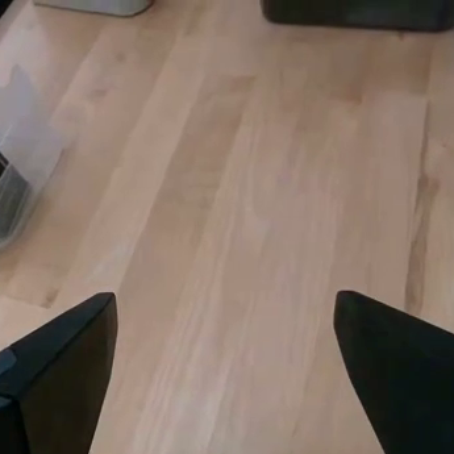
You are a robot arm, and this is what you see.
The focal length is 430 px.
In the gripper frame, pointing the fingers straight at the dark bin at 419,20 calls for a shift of 7in right and 4in up.
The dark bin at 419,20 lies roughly 14in from the fingertips.
